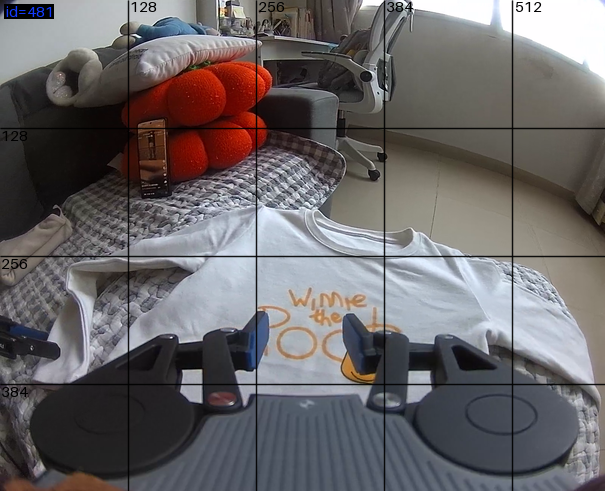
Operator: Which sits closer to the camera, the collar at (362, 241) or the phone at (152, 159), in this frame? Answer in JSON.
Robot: {"result": "collar"}
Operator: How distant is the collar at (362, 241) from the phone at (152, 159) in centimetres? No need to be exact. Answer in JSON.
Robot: {"result_cm": 43}
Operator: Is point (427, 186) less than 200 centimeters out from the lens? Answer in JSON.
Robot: {"result": true}
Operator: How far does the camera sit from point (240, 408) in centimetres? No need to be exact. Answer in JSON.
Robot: {"result_cm": 5}
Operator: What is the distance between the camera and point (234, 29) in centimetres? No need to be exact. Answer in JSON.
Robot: {"result_cm": 107}
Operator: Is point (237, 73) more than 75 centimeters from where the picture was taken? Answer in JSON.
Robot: {"result": false}
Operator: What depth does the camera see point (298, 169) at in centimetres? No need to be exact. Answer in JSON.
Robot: {"result_cm": 64}
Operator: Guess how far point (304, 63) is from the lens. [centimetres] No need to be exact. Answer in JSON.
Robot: {"result_cm": 165}
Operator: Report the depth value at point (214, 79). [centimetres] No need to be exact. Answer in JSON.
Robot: {"result_cm": 47}
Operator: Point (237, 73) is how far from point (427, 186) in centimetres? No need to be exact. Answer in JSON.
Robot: {"result_cm": 122}
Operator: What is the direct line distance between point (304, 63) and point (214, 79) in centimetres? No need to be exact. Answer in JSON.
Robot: {"result_cm": 154}
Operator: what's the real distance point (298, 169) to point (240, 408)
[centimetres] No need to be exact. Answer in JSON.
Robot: {"result_cm": 63}
